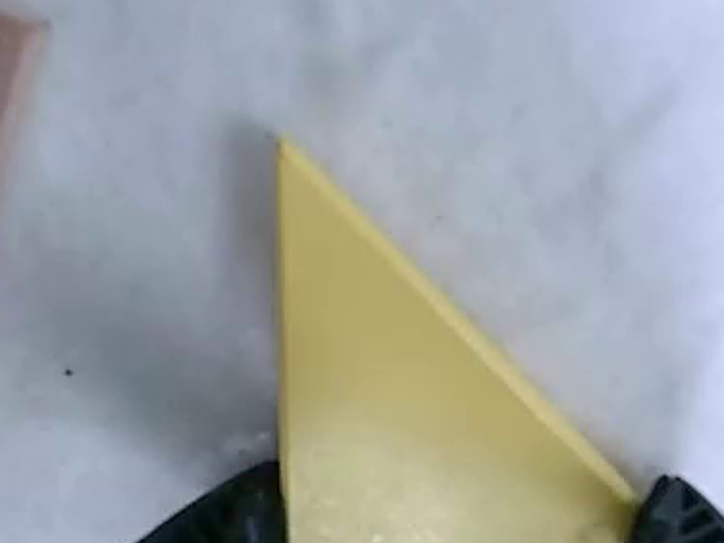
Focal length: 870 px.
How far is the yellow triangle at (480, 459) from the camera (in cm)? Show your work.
True span ≈ 4.4 cm
Edges: (281, 464), (601, 456)
Span in pixels = √((601 - 281)² + (464 - 456)²) = 320 px
Depth = focal length · true span / span in pixels = 870 · 4.4 / 320 = 12.0 cm
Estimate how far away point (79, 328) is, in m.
0.120
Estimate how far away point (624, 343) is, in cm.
12.3
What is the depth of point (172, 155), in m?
0.112
